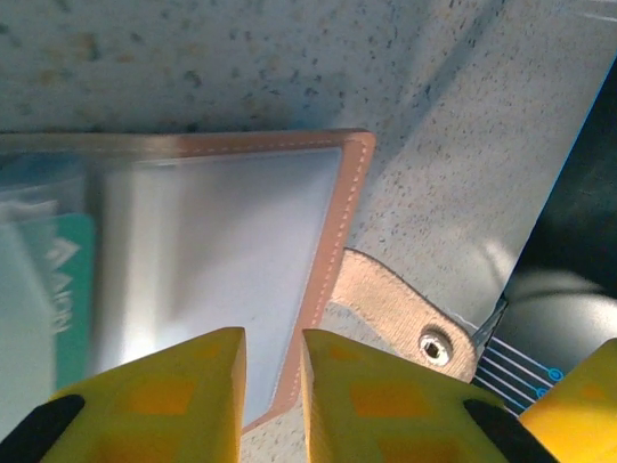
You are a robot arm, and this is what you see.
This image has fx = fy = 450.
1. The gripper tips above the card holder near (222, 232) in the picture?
No.
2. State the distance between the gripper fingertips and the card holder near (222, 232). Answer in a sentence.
From the end effector fingertips to the card holder near (222, 232) it is 1.1 inches.
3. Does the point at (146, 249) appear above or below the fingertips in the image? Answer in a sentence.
In the image, the point at (146, 249) is above the fingertips.
